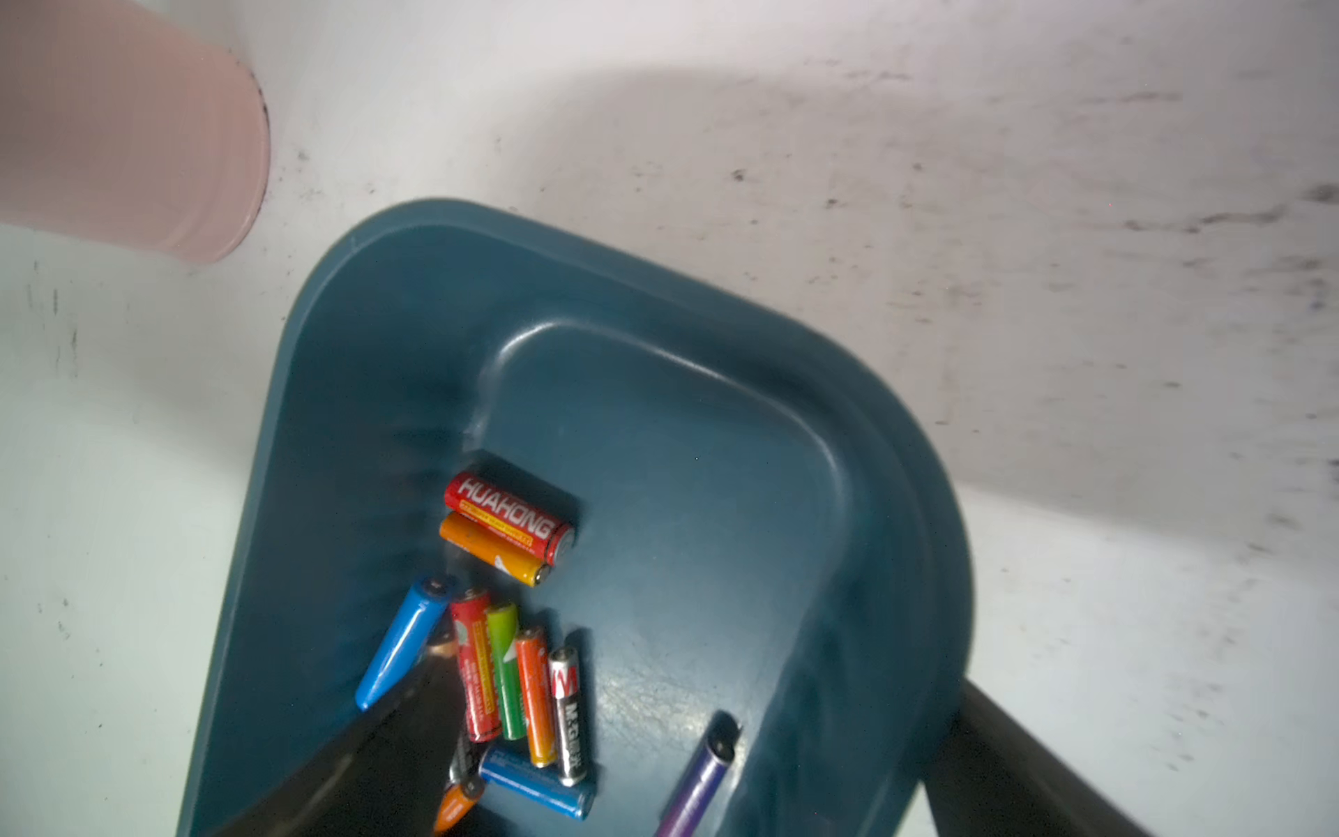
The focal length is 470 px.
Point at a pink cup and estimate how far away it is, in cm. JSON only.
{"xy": [132, 111], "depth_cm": 17.0}
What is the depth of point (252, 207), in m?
0.20
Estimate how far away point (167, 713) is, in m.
0.24
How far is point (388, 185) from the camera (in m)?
0.18
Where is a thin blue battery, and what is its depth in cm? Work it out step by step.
Pixel: (509, 768)
Edges: (482, 758), (591, 804)
Size in the image = sqrt((591 - 482)^2 + (804 - 758)^2) = 118 px
True size: about 4.4 cm
Distance from the camera = focal length * true size / size in the image = 470 * 4.4 / 118 = 17.5 cm
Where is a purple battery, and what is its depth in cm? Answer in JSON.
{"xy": [713, 754], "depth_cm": 15.4}
